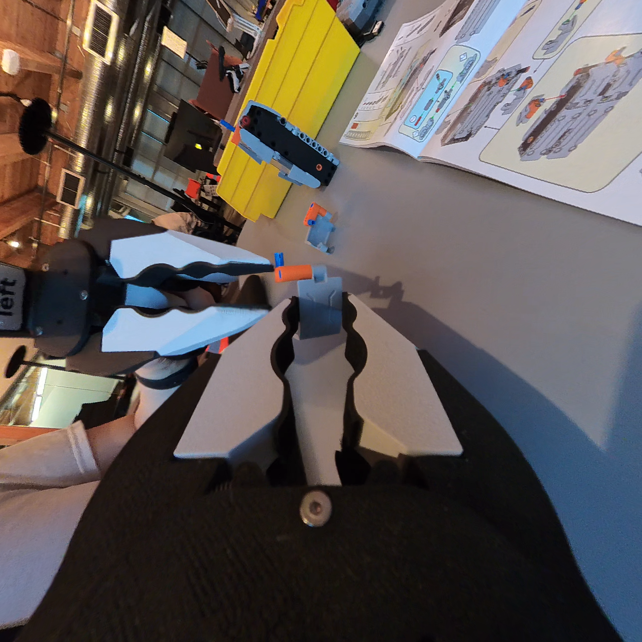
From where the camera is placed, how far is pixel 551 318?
0.355ft

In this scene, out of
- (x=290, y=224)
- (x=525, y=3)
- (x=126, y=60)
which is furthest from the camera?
(x=126, y=60)

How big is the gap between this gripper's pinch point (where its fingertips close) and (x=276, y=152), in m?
0.227

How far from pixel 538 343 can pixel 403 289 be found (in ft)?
0.272

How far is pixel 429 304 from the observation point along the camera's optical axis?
0.519 ft

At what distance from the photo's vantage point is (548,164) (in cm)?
12.4

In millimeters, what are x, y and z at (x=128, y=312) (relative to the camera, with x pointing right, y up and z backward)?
(-108, 5, -151)

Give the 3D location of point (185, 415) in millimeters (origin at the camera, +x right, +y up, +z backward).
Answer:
(-36, -25, -72)

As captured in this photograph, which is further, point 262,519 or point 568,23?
point 568,23

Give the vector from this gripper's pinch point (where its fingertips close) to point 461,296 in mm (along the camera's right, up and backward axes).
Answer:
(77, 0, 10)

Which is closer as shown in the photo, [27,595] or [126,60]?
[27,595]

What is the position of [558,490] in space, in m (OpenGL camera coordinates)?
(0.081, -0.058, -0.092)

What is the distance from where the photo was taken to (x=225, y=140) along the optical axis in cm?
139.1

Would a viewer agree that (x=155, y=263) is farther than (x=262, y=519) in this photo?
Yes

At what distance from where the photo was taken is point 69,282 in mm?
164

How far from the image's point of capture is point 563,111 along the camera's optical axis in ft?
0.410

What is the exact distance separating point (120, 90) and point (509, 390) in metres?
7.377

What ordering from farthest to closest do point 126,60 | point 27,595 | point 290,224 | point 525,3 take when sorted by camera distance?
1. point 126,60
2. point 290,224
3. point 27,595
4. point 525,3

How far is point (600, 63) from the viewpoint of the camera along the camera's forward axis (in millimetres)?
118

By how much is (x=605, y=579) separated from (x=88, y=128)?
729.8 centimetres

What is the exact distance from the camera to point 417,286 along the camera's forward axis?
0.555ft

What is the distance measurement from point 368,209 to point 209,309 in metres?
0.174

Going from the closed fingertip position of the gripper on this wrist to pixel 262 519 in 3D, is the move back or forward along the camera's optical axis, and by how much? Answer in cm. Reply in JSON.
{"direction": "back", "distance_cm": 10.4}

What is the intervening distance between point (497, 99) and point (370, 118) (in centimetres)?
16.7

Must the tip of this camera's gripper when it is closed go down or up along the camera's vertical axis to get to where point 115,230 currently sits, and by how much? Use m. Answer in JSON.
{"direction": "up", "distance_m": 0.041}

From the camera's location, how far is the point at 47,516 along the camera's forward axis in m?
0.275

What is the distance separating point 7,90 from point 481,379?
22.891 feet
